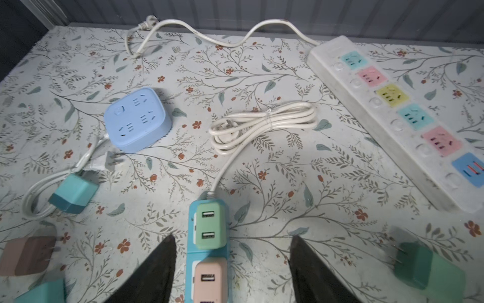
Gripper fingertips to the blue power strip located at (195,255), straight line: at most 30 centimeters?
yes
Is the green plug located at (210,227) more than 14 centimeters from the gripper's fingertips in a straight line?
no
